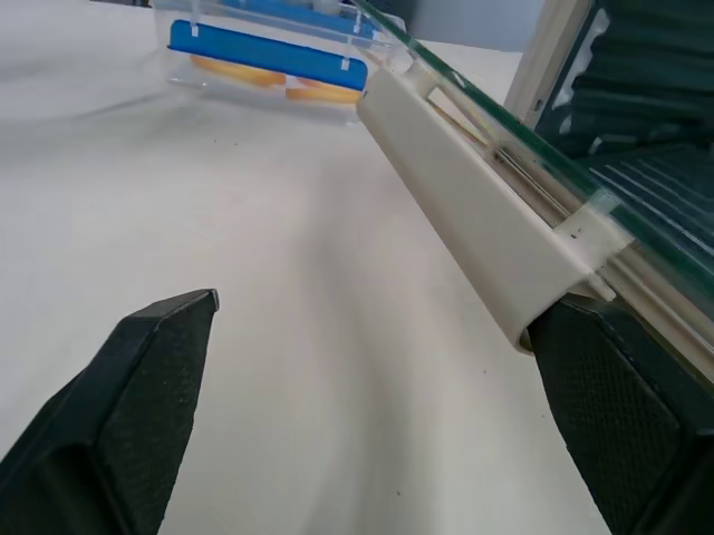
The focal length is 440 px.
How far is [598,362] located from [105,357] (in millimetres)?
77

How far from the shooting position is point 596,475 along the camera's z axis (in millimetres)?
71

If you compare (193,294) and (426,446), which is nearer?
(193,294)

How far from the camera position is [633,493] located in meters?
0.06

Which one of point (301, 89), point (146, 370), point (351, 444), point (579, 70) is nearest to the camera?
point (146, 370)

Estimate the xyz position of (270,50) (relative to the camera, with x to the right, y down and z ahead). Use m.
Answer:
(-0.058, -0.157, 0.320)

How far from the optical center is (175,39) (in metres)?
0.32

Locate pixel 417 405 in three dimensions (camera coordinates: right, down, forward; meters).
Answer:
(0.026, 0.053, 0.169)

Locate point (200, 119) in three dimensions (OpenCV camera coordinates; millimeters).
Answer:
(-112, -109, 328)

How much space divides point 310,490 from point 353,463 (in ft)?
0.06

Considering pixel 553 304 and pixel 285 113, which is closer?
pixel 553 304

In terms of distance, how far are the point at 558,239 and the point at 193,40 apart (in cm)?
31.8

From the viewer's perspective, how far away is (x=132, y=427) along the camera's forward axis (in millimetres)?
62

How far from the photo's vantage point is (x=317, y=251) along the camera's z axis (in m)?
0.23

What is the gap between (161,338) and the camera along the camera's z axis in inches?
2.86

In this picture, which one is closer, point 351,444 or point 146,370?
point 146,370

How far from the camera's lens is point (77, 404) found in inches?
2.31

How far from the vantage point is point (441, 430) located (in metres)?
0.16

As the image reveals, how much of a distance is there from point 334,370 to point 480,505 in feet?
0.23

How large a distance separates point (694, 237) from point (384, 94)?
209 mm

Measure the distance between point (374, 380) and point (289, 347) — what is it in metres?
0.04

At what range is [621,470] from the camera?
0.215ft

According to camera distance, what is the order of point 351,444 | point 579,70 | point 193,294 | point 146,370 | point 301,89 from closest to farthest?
1. point 146,370
2. point 193,294
3. point 351,444
4. point 579,70
5. point 301,89
